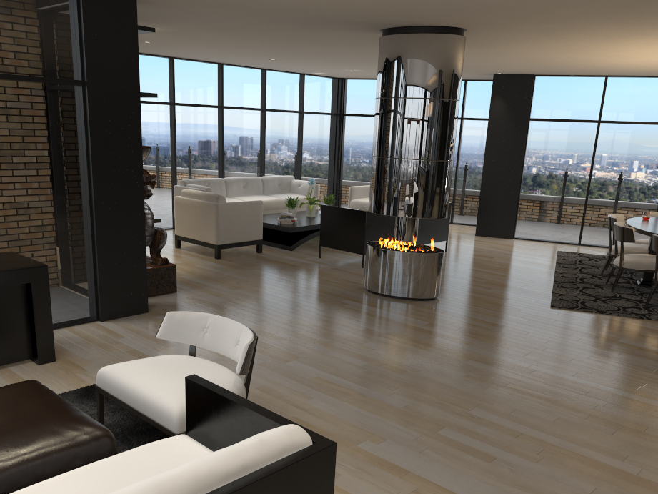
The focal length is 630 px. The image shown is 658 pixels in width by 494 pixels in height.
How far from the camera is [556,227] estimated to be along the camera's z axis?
11.1 meters

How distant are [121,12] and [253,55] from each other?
4.38 meters

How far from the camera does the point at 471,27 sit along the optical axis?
6.36 meters

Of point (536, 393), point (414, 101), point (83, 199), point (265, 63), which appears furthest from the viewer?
point (265, 63)

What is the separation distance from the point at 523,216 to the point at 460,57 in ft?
17.9

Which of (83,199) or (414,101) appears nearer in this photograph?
(83,199)

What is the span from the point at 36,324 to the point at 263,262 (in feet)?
13.8

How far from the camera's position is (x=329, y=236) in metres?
8.75

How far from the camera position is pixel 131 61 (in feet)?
18.1

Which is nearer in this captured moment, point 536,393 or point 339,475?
point 339,475

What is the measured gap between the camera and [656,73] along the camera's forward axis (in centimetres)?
988

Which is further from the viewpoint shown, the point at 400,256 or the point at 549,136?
the point at 549,136

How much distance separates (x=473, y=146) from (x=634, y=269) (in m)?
5.63

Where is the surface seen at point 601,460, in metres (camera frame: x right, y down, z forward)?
(1.56, 1.22, 3.54)

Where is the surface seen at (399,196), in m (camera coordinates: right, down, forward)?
(0.73, -0.51, 6.71)

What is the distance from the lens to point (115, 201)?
5567 millimetres

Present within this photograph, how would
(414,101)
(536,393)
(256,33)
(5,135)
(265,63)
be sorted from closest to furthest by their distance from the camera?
(536,393) → (5,135) → (414,101) → (256,33) → (265,63)

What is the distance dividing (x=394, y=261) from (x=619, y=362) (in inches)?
97.7

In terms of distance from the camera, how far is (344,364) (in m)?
4.86

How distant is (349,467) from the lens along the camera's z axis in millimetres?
3324

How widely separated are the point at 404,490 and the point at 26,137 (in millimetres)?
3970

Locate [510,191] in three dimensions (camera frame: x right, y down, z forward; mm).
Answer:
(3153, -939, 11216)

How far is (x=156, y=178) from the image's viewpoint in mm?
6410
